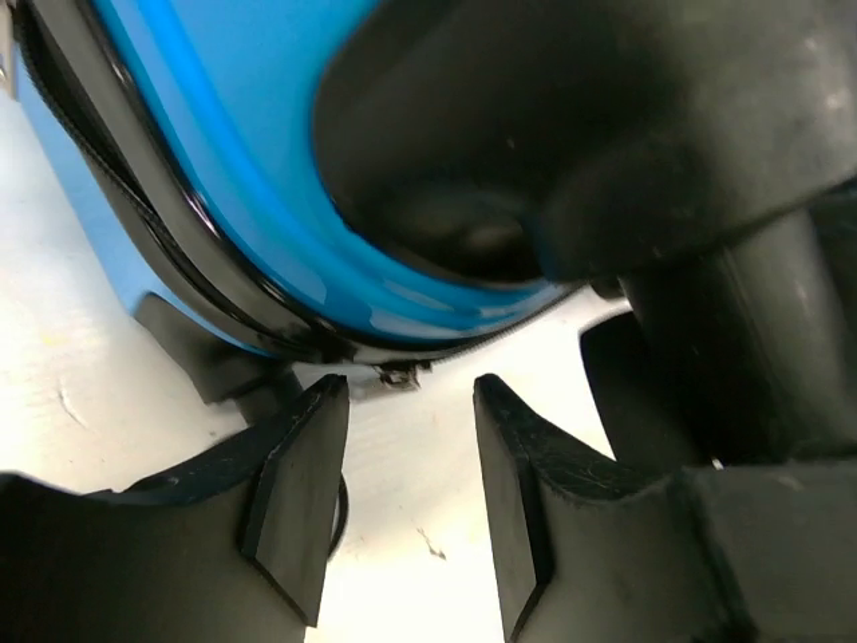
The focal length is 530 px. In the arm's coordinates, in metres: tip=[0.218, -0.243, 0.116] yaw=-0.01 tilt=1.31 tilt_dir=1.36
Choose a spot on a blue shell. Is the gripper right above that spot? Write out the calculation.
Blue shell: at (202, 121)
Spot straight below the gripper: (411, 386)
Offset right in the picture ≈ -0.072 m
Offset up in the picture ≈ 0.027 m
Picture right, in the arm's axes = (cos(yaw), sin(yaw)) = (cos(-0.01), sin(-0.01)) = (1.000, -0.010)
Picture up, in the arm's axes = (-sin(yaw), cos(yaw)) = (0.010, 1.000)
Move = offset right × picture right + offset up × picture up = -0.072 × (1.000, -0.010) + 0.027 × (0.010, 1.000) = (-0.072, 0.028) m
Goal = tip + move = (0.218, -0.243) + (-0.072, 0.028) = (0.146, -0.215) m
Distance to move = √((-0.072)² + 0.028²) = 0.077 m
Lined up (within 0.02 m)? 0.077 ≥ 0.02, so no
